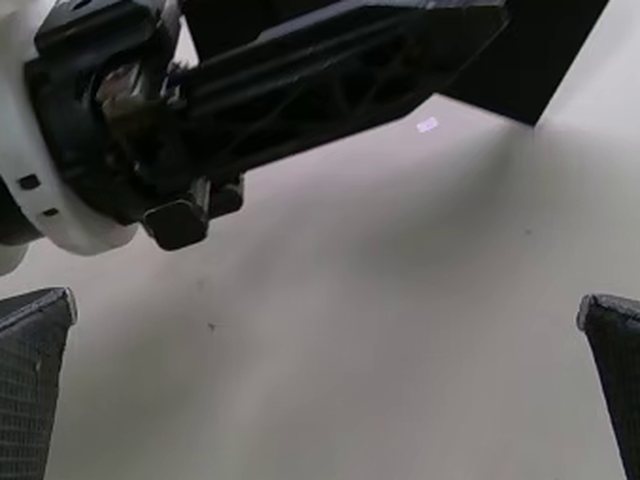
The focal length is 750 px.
**Find the depth of the spot at pixel (235,72). (in metres) Format: JSON**
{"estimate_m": 0.159}

**How far does the spot at pixel (295,479) lie from the point of view of this shot? (in metres) Format: JSON**
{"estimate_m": 0.181}

**Report the depth value at the spot at pixel (104,178). (in metres) Format: JSON**
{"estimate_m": 0.172}

**Farther one, the spot at pixel (159,394) or the spot at pixel (289,59)? Format: JSON**
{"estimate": "spot at pixel (159,394)"}

**What distance is the spot at pixel (516,140) from the camera at? (in metres) Format: JSON**
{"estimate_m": 0.231}

**How far from the camera would you say the spot at pixel (189,365) is? (in metres) Format: JSON**
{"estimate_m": 0.218}

**How far off is the spot at pixel (189,365) from the spot at pixel (159,394)? (in metres) Format: JSON**
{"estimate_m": 0.012}

